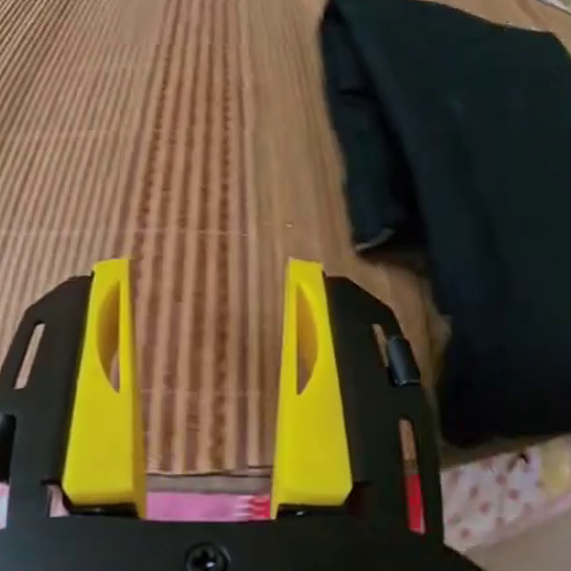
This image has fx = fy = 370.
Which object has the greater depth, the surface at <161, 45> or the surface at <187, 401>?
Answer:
surface at <161, 45>
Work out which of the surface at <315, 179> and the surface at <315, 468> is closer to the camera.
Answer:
surface at <315, 468>
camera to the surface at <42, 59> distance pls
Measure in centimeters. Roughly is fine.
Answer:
25
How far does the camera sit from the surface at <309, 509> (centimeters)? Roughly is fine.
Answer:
6
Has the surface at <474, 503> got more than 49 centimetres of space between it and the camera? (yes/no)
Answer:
No.
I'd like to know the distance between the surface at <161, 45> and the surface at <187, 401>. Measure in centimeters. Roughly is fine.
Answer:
30
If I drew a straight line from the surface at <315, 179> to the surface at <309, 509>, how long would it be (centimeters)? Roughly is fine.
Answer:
23
